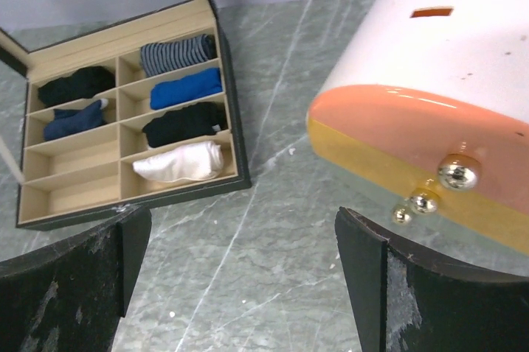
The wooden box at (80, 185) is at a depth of 19.4 in.
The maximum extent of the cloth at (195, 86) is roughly 4.1 in.
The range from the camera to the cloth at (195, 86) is 17.2 in.
